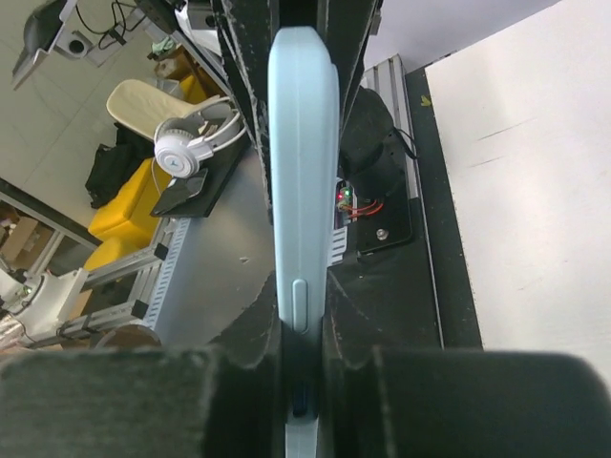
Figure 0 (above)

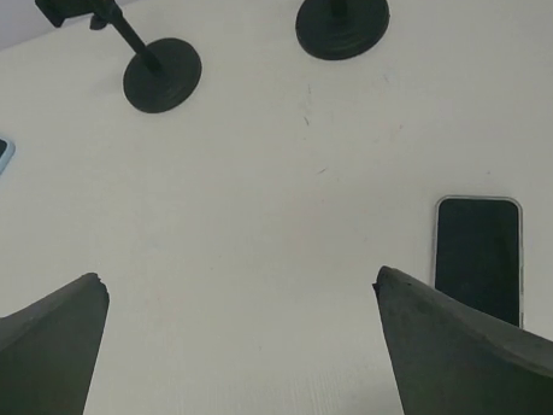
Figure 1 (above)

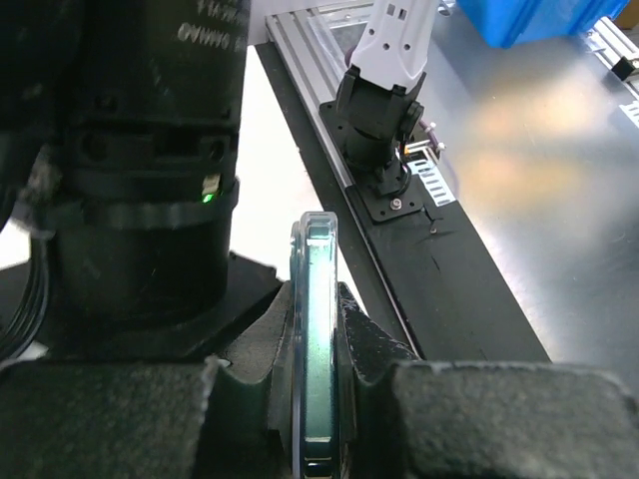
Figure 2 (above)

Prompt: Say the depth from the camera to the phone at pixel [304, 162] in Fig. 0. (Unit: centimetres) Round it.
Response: 7

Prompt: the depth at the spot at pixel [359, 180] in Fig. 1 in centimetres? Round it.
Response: 51

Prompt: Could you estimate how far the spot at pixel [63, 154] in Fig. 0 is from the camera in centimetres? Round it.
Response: 239

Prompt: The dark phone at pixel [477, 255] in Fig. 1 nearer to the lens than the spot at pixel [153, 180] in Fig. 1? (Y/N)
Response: Y

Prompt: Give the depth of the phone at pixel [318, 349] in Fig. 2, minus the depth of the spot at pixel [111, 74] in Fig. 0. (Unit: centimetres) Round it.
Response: -267

